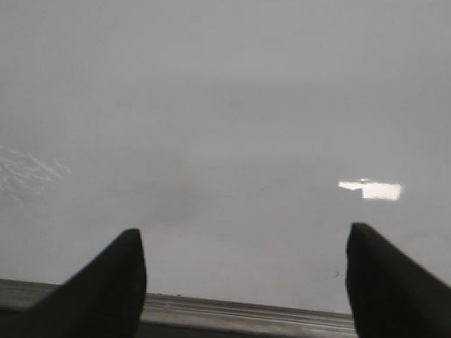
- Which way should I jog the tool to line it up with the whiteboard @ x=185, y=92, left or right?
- Left, as far as I can tell.
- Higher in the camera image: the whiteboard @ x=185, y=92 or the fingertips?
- In the camera image, the whiteboard @ x=185, y=92 appears higher than the fingertips.
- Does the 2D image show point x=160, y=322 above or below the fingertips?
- In the 2D image, point x=160, y=322 is below the fingertips.
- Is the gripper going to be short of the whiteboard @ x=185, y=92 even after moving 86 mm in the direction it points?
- yes
